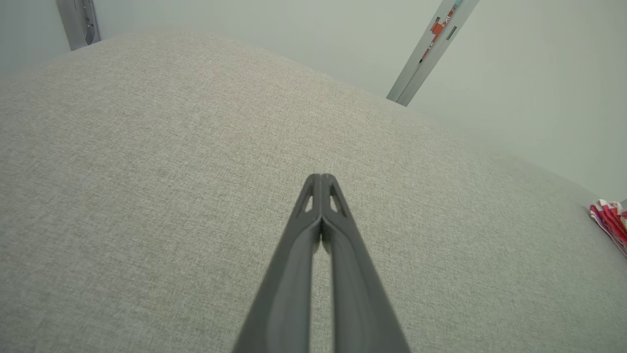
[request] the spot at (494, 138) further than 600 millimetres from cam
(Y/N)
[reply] Y
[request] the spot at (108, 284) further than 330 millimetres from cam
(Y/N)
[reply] N
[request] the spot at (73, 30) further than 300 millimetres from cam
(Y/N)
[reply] Y
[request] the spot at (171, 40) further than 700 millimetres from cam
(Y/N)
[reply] N
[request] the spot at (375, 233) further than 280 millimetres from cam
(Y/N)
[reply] N
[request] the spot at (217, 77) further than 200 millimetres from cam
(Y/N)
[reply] Y
